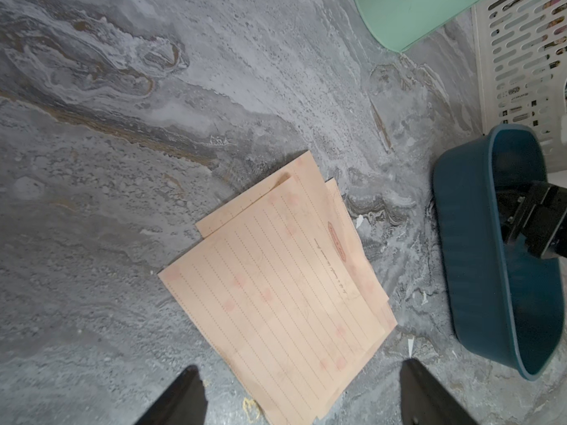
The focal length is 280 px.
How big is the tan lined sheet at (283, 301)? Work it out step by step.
Actual size ≈ 14.7 cm
Edge pixels: (225, 224), (343, 381)
Size in the image = √((343 - 225)² + (381 - 224)²) = 196 px
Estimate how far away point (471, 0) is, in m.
0.229
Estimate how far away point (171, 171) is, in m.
0.164
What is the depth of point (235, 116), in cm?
18.9
